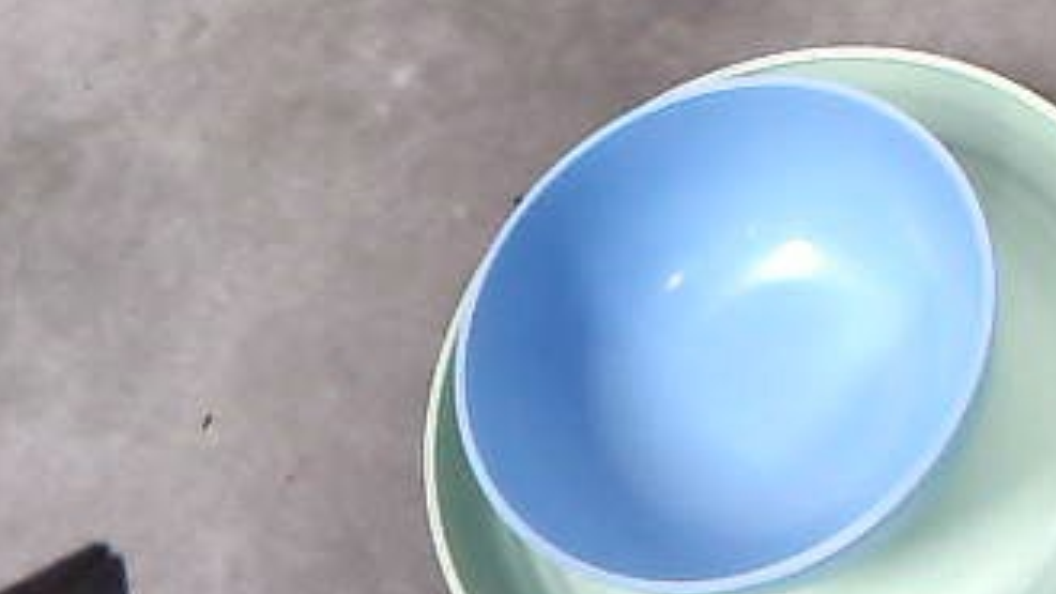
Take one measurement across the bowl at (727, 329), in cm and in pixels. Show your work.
Real size ≈ 13.5 cm
Edge pixels: (523, 539), (927, 135)
Apparent size = √((927 - 523)² + (539 - 135)²) = 571 px
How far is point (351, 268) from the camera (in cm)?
47.4
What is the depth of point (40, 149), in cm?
56.7
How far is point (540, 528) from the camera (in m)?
0.33
